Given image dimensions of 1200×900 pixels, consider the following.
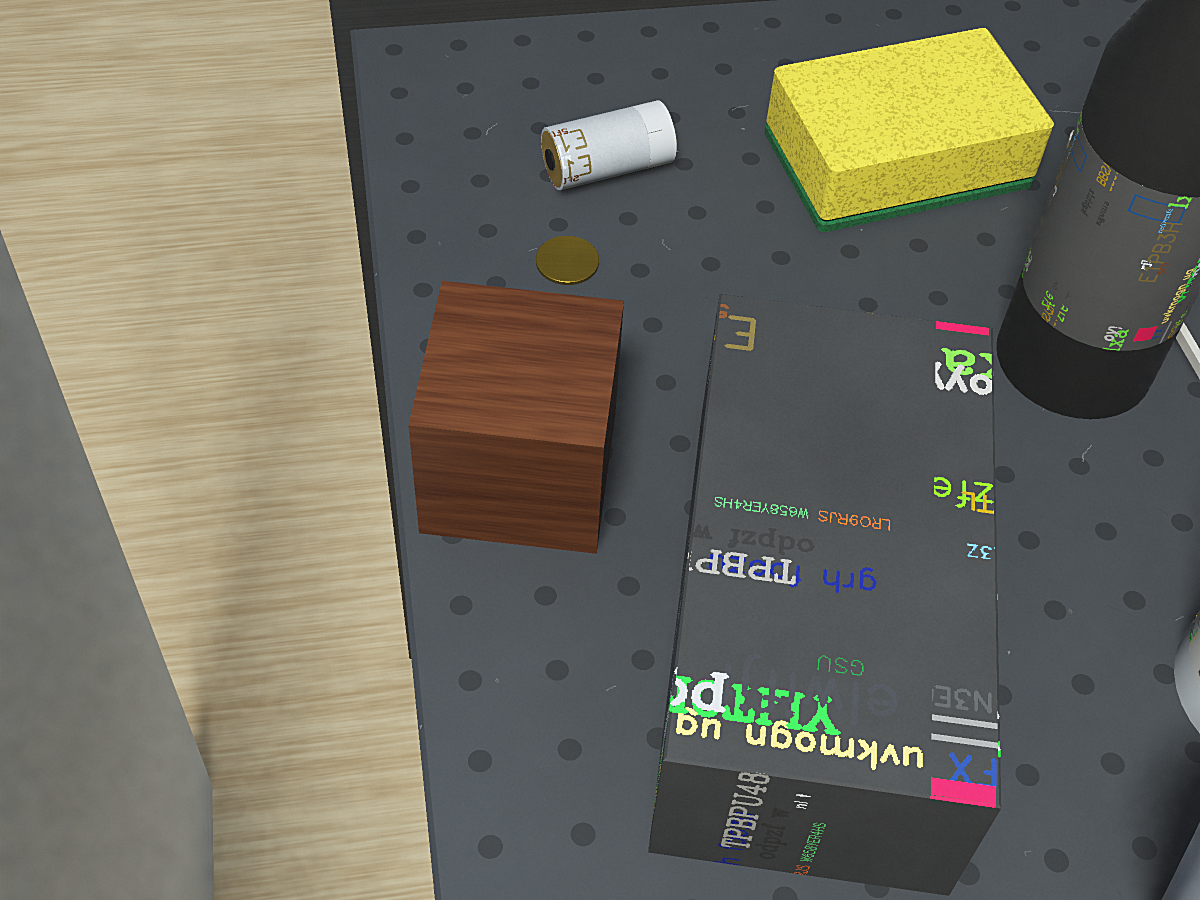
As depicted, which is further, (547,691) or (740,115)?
(740,115)

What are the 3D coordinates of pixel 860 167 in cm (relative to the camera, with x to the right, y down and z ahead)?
(10.1, -11.0, 61.3)

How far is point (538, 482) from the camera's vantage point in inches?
20.21

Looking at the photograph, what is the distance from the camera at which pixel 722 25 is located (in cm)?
71.4

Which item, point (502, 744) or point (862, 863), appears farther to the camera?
point (502, 744)

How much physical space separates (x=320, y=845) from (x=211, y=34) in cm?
103.3

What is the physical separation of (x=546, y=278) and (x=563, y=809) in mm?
221

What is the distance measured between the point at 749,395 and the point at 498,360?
82 millimetres

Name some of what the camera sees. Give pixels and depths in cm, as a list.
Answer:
- battery (608, 145): 63.2 cm
- cube (516, 416): 50.0 cm

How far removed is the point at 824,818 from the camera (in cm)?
44.3

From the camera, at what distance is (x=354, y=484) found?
4.911 feet

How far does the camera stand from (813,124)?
62.3cm

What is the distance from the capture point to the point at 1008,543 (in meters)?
0.55

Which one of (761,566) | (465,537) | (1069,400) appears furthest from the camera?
(1069,400)

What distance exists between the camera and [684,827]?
0.46m

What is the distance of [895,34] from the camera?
2.346ft

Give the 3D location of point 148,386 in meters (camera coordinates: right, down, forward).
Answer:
(-0.446, -0.063, 1.557)

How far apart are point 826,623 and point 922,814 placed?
0.195 feet
